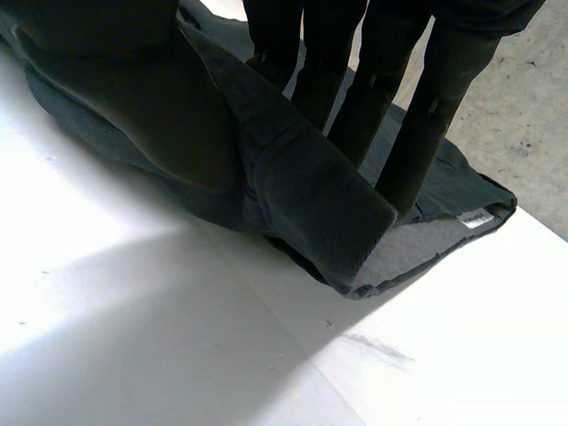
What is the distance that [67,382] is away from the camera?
103 mm

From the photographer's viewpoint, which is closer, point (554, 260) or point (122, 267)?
point (122, 267)

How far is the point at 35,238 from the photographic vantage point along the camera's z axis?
0.128m

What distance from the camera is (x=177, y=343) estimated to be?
0.405 feet

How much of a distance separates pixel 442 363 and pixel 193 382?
132 millimetres

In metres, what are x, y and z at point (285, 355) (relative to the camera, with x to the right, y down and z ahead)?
(0.002, 0.058, 0.138)

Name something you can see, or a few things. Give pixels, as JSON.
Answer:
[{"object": "small white label", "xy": [476, 218]}]

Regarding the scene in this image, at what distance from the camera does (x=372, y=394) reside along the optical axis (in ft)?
0.484

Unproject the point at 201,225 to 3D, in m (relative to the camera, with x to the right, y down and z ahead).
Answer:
(-0.037, 0.007, 0.160)

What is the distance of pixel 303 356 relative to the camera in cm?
14.3

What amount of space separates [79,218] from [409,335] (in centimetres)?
16.7

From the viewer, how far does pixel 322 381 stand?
0.139 metres

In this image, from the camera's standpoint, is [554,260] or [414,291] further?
[554,260]

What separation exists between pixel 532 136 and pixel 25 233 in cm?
62.3

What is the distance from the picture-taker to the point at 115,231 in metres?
0.145

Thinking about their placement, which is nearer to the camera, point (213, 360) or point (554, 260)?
point (213, 360)

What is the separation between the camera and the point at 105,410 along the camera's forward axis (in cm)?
10.1

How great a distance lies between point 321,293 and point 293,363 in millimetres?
39
